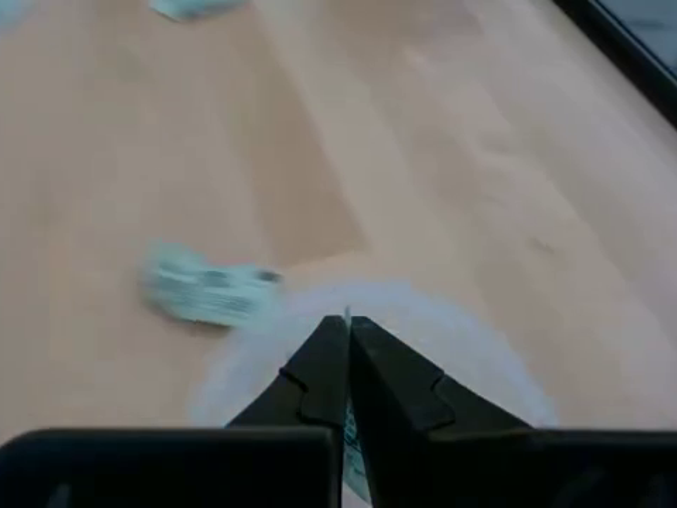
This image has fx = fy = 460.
Prompt: wondering how long the green packet at (208,294) is
[1] 5 cm
[2] 4 cm
Response: 1

Prompt: What depth does the camera see the green packet at (208,294) at?
[1] 29 cm
[2] 18 cm
Response: 2

